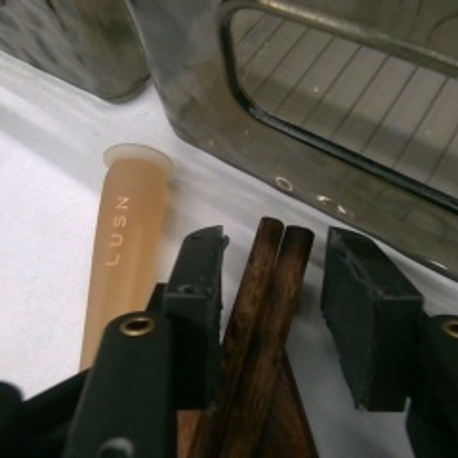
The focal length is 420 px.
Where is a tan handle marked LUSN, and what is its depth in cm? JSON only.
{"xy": [124, 250], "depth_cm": 10.8}
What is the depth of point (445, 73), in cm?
6.1
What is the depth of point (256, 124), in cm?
10.2
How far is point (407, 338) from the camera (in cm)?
6.7
